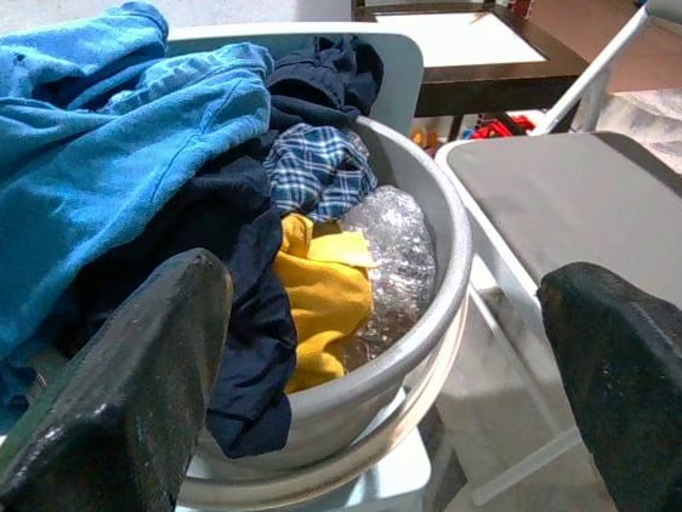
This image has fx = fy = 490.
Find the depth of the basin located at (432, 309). 31.0 centimetres
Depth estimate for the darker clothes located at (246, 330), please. 24.2 centimetres
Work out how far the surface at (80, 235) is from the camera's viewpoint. 22.4 centimetres
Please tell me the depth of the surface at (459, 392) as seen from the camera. 96.3 centimetres
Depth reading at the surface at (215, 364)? 9.7 centimetres
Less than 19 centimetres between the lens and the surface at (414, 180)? No
